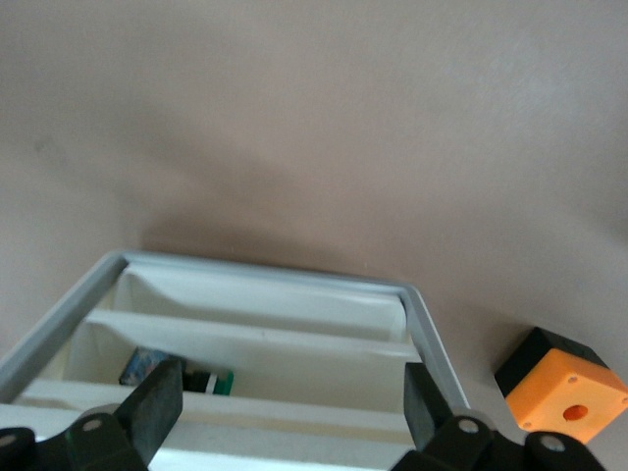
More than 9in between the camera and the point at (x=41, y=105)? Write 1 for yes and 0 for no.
1

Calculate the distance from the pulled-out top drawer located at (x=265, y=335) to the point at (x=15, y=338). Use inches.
12.5in

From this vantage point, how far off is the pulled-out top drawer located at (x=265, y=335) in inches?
11.1in

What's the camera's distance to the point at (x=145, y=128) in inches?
12.0in

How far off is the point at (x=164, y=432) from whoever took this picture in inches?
5.3in

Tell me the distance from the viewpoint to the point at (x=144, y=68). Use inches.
11.3in

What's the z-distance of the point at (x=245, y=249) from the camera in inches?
13.9in

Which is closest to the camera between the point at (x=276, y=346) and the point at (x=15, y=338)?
The point at (x=276, y=346)

